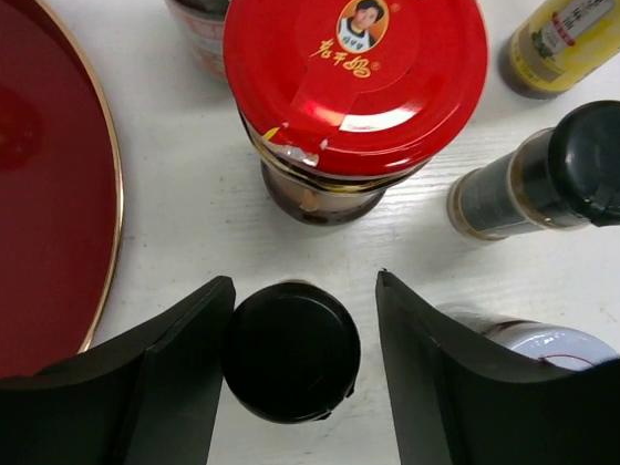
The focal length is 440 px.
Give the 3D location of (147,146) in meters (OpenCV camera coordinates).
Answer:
(-0.088, -0.047, 0.237)

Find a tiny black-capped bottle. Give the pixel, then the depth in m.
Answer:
(291, 349), 0.124 m

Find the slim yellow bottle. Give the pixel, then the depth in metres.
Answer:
(582, 16), 0.179 metres

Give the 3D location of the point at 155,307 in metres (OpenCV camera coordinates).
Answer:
(-0.081, 0.039, 0.229)

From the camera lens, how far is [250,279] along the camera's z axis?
0.232m

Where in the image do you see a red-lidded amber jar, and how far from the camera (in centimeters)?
(355, 59), 10.3 centimeters

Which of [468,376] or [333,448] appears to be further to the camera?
[333,448]

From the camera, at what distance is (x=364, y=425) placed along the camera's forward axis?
0.227 m

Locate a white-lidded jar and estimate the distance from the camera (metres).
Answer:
[538,341], 0.140 metres

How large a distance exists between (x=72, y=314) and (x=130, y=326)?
0.028 metres

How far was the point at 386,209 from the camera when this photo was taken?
23.8 centimetres

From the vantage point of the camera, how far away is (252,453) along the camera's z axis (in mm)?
224

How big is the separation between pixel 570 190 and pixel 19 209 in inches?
9.90

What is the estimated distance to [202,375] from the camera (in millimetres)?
112

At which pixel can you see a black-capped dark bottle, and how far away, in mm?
(582,175), 135 mm

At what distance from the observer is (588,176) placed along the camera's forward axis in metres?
0.135

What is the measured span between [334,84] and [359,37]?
0.53 inches

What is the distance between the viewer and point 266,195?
23.7 cm

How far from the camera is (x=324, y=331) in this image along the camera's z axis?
0.125m

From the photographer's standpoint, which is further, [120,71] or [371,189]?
[120,71]

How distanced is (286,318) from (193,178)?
135mm

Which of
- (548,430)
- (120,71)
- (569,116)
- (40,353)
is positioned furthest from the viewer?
(120,71)
